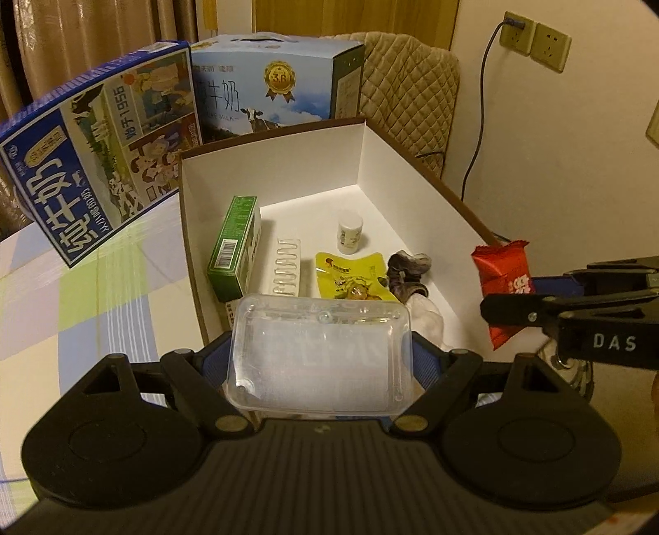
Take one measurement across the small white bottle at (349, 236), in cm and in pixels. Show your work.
Actual span ≈ 5.2 cm
Opposite edges: (349, 254), (350, 211)
Apparent span = √((350 − 349)² + (254 − 211)²) = 43 px
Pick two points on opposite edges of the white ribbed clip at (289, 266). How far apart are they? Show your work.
Actual span ≈ 2.6 cm
Opposite edges: (274, 265), (299, 268)
Apparent span = √((299 − 274)² + (268 − 265)²) = 25 px
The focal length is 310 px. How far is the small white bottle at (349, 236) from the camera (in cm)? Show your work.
Distance = focal length × actual span ÷ apparent span = 310 × 5.2 ÷ 43 = 37.5 cm
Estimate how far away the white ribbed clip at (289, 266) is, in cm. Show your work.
Distance = focal length × actual span ÷ apparent span = 310 × 2.6 ÷ 25 = 32.2 cm
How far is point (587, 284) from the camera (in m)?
0.139
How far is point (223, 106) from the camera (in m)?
0.407
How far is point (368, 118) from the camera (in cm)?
37.6
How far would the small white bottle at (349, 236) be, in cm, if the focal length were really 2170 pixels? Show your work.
Distance = focal length × actual span ÷ apparent span = 2170 × 5.2 ÷ 43 = 262.4 cm
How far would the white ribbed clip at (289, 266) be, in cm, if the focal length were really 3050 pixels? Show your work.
Distance = focal length × actual span ÷ apparent span = 3050 × 2.6 ÷ 25 = 317.2 cm
